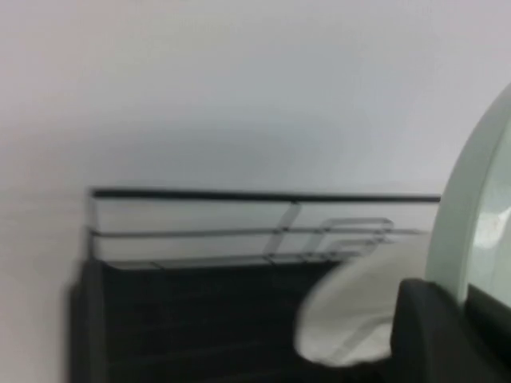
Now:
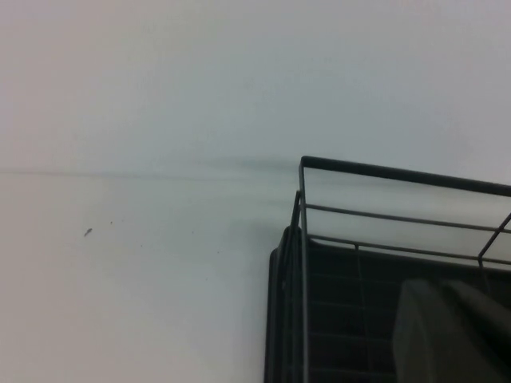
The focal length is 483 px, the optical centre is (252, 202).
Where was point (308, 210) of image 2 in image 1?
[103, 239]
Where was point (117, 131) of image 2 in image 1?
out of view
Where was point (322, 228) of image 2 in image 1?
[122, 253]
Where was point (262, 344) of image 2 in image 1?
out of view
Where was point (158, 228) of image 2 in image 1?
out of view
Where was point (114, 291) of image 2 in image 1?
out of view
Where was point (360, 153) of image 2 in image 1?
[154, 173]
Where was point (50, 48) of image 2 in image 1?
out of view
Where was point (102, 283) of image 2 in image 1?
out of view
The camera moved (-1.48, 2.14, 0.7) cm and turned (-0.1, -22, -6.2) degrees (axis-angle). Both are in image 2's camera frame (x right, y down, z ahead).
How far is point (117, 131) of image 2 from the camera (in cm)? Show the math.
Match in image 1: out of view, so can't triangulate
Depth by eye ≈ 51.2 cm
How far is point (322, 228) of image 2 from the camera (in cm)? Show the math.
Match in image 1: (122, 253)
Lens distortion: small
Without the rotation = (122, 253) rotated by (0.1, 22, 6.2) degrees = (306, 247)
Shift in y = 247 - 228 = 19 px
Pixels from centre = 247 - 202 = 45 px
Depth = (focal length · move down - pixels from centre · move ahead) / shift = (483 · 2.14 - 45 · 0.7) / 19 = (1033.62 - 31.5) / 19 = 1002.12 / 19 = 52.7 cm
